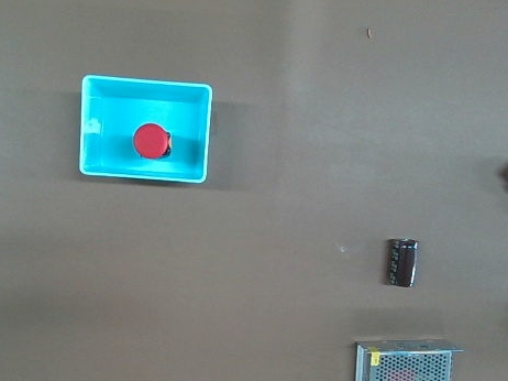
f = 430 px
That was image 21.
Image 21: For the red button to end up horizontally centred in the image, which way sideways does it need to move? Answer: right
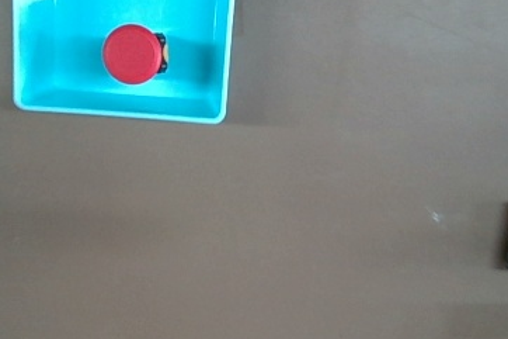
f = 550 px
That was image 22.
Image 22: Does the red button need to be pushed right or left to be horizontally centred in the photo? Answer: right
